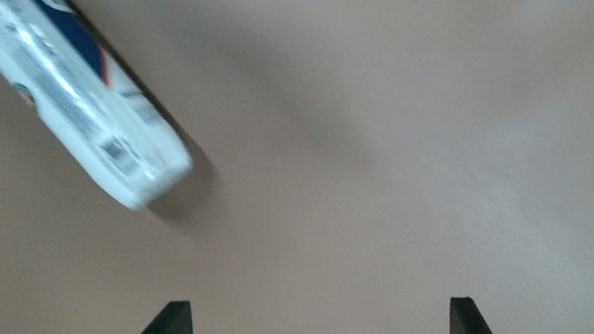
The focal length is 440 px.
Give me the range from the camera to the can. around 33.0 cm
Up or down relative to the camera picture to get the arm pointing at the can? up
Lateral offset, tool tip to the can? left by 20.9 cm
